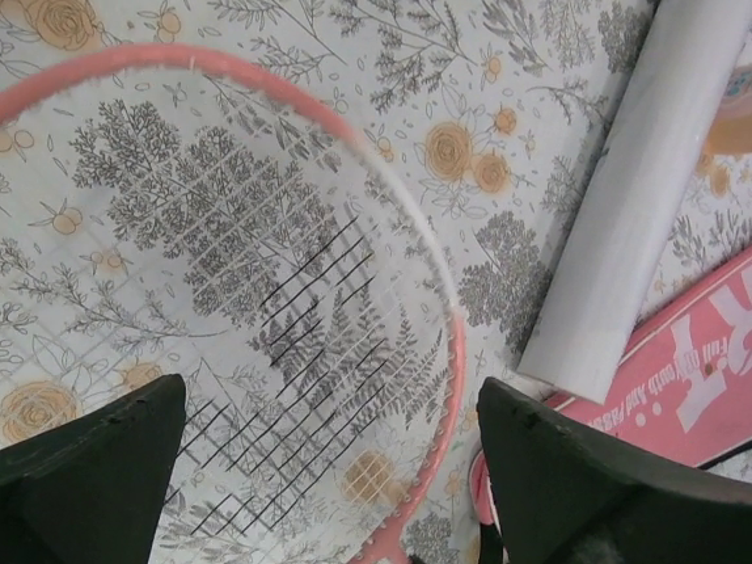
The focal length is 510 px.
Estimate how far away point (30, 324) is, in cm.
26.4
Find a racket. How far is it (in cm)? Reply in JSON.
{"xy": [153, 210], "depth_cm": 28.1}
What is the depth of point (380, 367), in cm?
35.9
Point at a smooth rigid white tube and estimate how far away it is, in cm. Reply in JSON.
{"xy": [608, 265], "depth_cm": 36.6}
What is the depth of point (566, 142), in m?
0.398
